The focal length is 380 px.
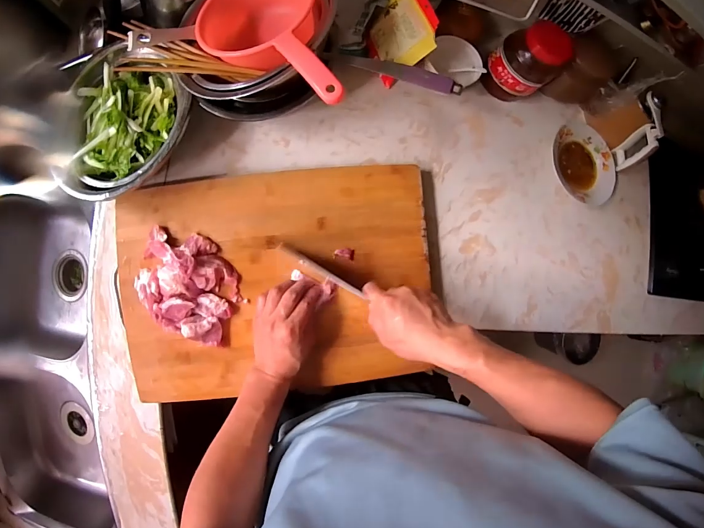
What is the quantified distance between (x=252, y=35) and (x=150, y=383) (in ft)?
1.74

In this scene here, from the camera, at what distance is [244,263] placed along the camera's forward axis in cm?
50.4

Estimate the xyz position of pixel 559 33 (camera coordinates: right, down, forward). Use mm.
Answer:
(288, -348, 423)

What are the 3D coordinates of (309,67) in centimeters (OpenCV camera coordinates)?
(-5.2, -20.8, 36.6)

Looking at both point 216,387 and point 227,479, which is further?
point 216,387

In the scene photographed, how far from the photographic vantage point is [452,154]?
1.927 feet

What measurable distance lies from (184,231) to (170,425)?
1.169ft

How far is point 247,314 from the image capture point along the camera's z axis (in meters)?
0.50

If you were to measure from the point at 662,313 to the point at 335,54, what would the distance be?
0.81 metres

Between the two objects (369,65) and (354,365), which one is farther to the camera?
(369,65)

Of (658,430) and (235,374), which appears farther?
(235,374)

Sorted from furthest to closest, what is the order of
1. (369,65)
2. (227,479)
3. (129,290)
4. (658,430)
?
(369,65), (129,290), (227,479), (658,430)

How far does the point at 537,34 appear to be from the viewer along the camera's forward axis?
43.1 centimetres

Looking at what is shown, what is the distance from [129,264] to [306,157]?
30.7 cm

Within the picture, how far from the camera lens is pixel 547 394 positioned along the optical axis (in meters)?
0.33

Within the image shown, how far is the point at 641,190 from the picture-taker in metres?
0.59

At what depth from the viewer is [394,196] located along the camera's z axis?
524 mm

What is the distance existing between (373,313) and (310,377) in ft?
0.48

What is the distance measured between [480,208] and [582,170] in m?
0.23

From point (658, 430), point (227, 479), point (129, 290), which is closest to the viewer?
point (658, 430)

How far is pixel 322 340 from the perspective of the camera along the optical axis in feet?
1.65

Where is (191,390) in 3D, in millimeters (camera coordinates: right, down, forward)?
(-241, 179, 502)

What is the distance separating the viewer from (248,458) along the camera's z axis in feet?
1.22
